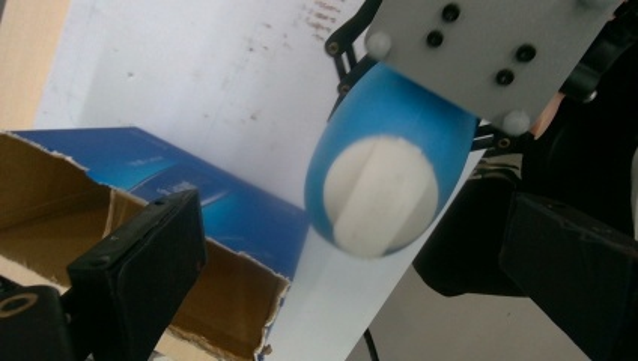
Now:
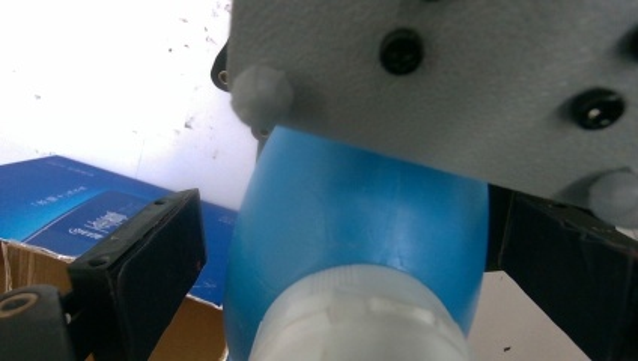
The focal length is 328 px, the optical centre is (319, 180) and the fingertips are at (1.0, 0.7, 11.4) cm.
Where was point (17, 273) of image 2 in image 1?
[115, 217]
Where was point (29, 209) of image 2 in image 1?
[125, 167]
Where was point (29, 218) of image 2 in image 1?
[127, 175]
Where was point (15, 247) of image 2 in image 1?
[120, 195]
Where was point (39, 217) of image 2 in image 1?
[135, 175]
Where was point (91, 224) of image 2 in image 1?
[172, 188]
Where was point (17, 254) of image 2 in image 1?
[119, 202]
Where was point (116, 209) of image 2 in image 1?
[189, 180]
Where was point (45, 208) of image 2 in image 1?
[137, 169]
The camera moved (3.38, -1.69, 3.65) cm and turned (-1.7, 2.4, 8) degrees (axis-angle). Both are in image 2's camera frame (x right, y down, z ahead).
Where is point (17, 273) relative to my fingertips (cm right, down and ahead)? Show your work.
Match in image 1: (115, 217)
Lens distortion: small
With the camera's turn undone = (115, 217) rotated by (1.7, -2.4, -8) degrees = (103, 238)
Shift in x = 103 - 17 = 86 px
Pixels from centre = 103 - 319 = -216 px
Depth = (focal length * move right - pixels from centre * move ahead) / shift = (328 * 3.38 - (-216) * 3.65) / 86 = (1108.64 - (-788.4)) / 86 = 1897.04 / 86 = 22.1 cm
Right of the camera: about -20.6 cm
Down from the camera: about 6.3 cm
From the fingertips = (right, down, depth) - fingertips = (-20.6, 6.3, 22.1) - (1.0, 0.7, 11.4) = (-21.6, 5.6, 10.7) cm
Between the fingers? no
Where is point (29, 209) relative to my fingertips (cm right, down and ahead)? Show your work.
Match in image 1: (125, 167)
Lens distortion: small
With the camera's turn undone = (125, 167) rotated by (1.7, -2.4, -8) degrees = (105, 186)
Shift in x = 105 - 29 = 76 px
Pixels from centre = 105 - 319 = -214 px
Depth = (focal length * move right - pixels from centre * move ahead) / shift = (328 * 3.38 - (-214) * 3.65) / 76 = (1108.64 - (-781.1)) / 76 = 1889.74 / 76 = 24.9 cm
Right of the camera: about -22.3 cm
Down from the camera: about 2.2 cm
From the fingertips = (right, down, depth) - fingertips = (-22.3, 2.2, 24.9) - (1.0, 0.7, 11.4) = (-23.3, 1.5, 13.5) cm
Between the fingers? no
